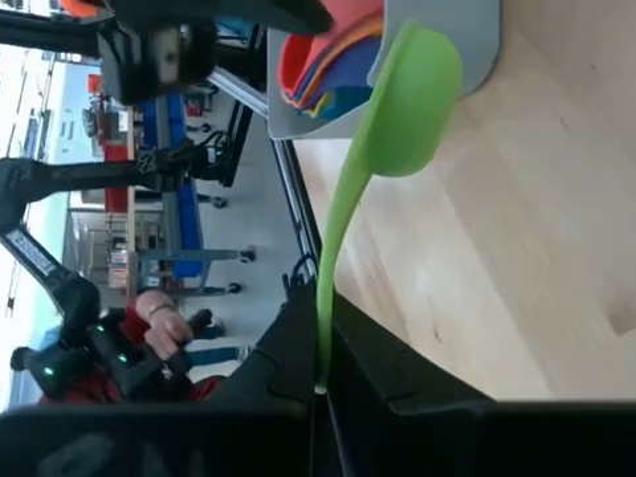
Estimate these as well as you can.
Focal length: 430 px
What depth would a depth sensor at the camera report for point (x=183, y=244)? (Unit: centimetres) Digits only.
=> 328.2
Along the viewing direction, how far away is point (x=492, y=359)? (Unit: centimetres) Digits only.
=> 26.4
Point (x=595, y=289) further away than point (x=263, y=400)?
=> Yes.
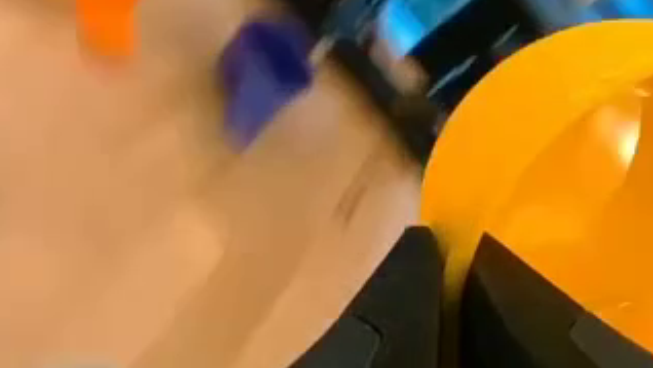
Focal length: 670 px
What depth would a depth sensor at the camera report for point (x=479, y=33)? (Unit: centimetres) Digits only.
=> 103.8
Along the viewing direction, how far away is point (x=278, y=103)? (Unit: centimetres) Digits only.
=> 53.6
Point (x=136, y=190) further away than point (x=284, y=114)?
=> No.
